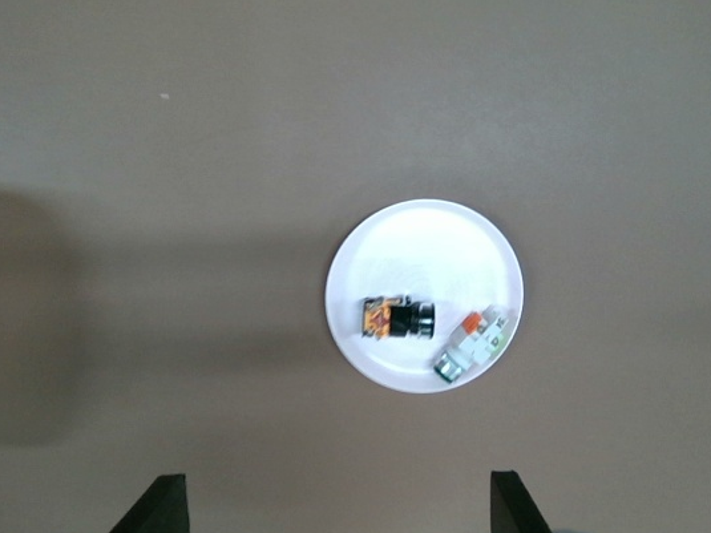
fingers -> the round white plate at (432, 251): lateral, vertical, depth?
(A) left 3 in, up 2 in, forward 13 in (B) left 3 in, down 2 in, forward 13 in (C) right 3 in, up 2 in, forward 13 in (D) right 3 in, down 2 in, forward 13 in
C
